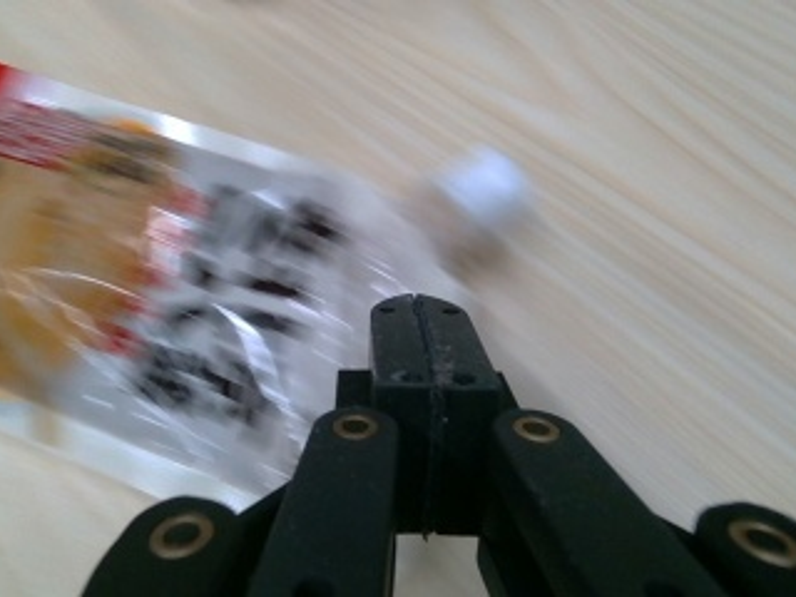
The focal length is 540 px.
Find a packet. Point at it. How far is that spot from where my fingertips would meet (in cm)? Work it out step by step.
Where the fingertips would meet: pixel (402, 340), depth ≈ 11.2 cm
Packet: pixel (113, 274), depth ≈ 14.1 cm
Ahead = object depth − fingertip depth = 14.1 − 11.2 = 2.9 cm
Right of the fingertips ≈ -7.3 cm
Down from the fingertips ≈ -1.5 cm
Total distance = √(ahead² + right² + down²) = √(2.9² + (-7.3)² + (-1.5)²) = 8.0 cm
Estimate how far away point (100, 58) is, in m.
0.171
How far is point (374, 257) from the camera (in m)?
0.142
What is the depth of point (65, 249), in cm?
14.4
